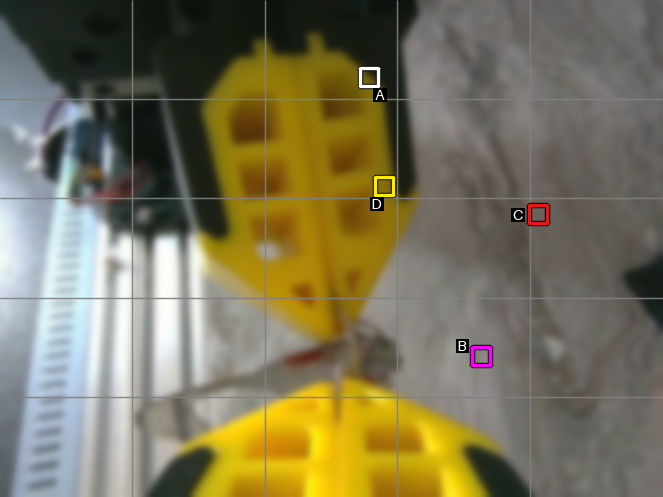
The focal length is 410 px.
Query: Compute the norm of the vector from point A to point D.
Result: It comes to 2.4 cm.
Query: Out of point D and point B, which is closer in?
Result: It looks like point D is nearer.
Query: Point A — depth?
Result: Close to 8.7 cm.
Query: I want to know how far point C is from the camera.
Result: It's about 41.7 cm away.
